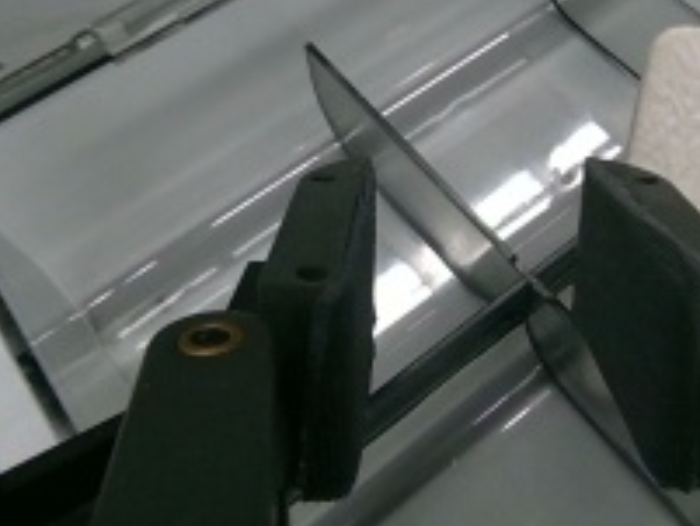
The distance from the camera to the divider at (419, 193) is 13.1 centimeters.
The vector from the divider at (419, 193) to the spot at (475, 283) has a length of 1.9 centimeters.
The distance between the camera and the spot at (691, 172) comes out to 10.5 centimeters.
